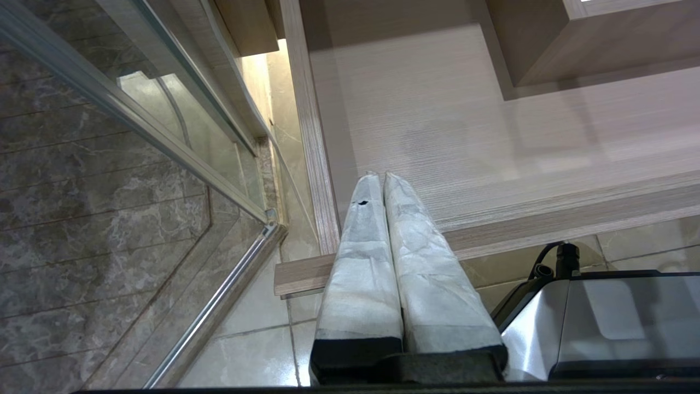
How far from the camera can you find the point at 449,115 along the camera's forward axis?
425 millimetres

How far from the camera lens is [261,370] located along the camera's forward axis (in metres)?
0.575

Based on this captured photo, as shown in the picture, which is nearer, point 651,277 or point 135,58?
point 135,58

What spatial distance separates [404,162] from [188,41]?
27.0 centimetres

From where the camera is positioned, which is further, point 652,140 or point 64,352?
point 64,352

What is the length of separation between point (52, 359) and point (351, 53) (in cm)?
66.0

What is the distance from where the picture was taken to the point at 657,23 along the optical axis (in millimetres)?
361

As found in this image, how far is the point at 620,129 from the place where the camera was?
1.386 feet

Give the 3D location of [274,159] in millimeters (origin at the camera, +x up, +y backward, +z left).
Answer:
(79, -657, 131)

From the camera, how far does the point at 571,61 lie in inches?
15.63

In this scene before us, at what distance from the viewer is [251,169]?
0.601m

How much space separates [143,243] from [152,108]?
418 mm

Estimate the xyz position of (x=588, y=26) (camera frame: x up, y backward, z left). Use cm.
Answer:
(17.2, -34.2, -23.9)

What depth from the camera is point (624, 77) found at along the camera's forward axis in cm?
43.9

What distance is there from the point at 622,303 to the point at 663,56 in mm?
306

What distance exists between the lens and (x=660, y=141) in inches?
16.53

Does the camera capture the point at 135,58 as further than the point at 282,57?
No
